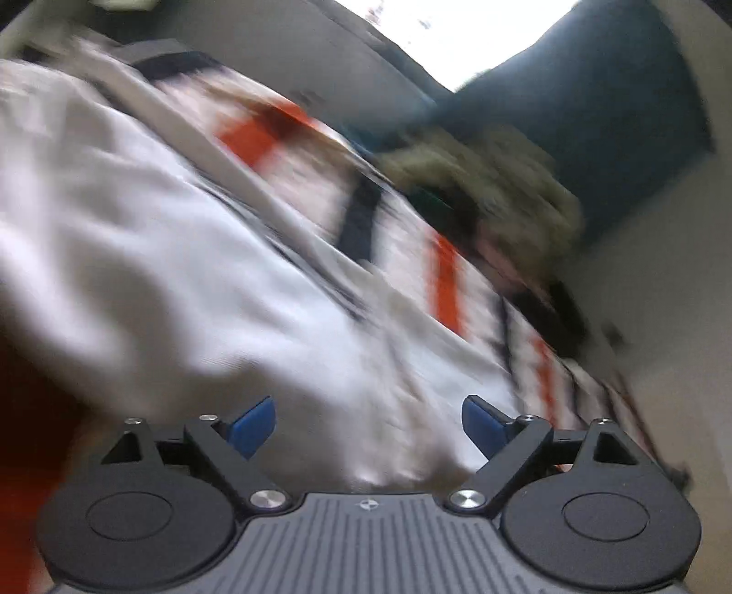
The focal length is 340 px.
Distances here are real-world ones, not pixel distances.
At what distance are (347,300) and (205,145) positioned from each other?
8.43 inches

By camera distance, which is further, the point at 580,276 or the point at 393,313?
the point at 580,276

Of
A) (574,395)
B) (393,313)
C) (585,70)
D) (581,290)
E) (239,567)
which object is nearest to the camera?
(239,567)

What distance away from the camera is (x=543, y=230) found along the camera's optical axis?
1.390 metres

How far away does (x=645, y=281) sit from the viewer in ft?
4.972

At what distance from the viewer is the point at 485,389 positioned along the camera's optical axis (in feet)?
1.445

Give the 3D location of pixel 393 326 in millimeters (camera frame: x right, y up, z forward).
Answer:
(26, -7, 380)

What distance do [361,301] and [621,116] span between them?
204.2 cm

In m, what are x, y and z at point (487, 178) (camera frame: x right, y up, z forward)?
(0.535, 0.648, 1.415)

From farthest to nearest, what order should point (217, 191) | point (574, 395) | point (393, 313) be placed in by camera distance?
point (574, 395)
point (393, 313)
point (217, 191)

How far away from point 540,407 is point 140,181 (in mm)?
797

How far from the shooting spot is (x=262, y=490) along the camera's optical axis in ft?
0.213

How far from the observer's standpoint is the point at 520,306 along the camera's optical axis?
4.437 feet

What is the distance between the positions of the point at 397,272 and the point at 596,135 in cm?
178.1

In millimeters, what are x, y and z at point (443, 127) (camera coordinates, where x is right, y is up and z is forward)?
(351, 930, 1440)

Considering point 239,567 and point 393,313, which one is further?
point 393,313

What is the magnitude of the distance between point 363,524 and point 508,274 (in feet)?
4.942

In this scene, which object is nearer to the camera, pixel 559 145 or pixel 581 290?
pixel 559 145

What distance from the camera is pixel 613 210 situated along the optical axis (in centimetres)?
168.7

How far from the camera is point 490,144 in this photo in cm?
147.0

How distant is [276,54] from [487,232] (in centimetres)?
130.2

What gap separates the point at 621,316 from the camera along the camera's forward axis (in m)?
1.581

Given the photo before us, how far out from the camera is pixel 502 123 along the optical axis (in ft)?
4.681
